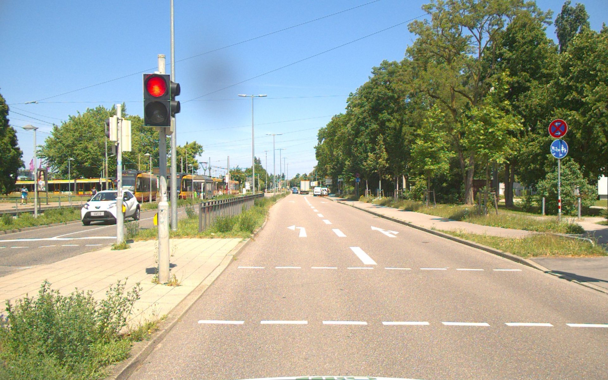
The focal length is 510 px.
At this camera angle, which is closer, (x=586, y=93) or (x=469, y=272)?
(x=469, y=272)

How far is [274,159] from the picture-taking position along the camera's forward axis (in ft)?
233

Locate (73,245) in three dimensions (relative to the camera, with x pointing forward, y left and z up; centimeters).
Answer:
(1443, 664, -157)

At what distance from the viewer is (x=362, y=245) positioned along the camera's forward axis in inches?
531

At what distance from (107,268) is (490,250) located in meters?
8.80

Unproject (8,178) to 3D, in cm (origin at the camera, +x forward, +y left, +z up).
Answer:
(7748, 4552, 118)

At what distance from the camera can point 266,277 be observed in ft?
28.7

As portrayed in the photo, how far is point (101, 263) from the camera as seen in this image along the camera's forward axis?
9713 mm

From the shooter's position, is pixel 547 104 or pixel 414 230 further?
pixel 547 104

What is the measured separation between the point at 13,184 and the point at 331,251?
79.4 m

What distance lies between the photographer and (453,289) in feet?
25.5

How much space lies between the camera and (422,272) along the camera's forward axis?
30.9 feet

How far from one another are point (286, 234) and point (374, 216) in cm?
1299

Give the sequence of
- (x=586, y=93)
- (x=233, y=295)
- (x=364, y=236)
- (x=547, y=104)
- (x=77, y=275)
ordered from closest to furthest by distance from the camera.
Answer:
(x=233, y=295)
(x=77, y=275)
(x=364, y=236)
(x=586, y=93)
(x=547, y=104)

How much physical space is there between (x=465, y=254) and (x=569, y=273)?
9.67 feet

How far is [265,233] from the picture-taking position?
17.3m

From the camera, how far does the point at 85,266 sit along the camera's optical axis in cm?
941

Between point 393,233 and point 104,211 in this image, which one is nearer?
point 393,233

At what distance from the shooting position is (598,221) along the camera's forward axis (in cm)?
2018

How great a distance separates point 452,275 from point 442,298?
2.10 m

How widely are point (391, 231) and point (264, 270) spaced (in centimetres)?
955

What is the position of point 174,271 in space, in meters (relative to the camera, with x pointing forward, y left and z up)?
(8.88, 2.35, -1.39)

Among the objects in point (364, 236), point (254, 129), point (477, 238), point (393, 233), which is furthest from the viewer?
point (254, 129)
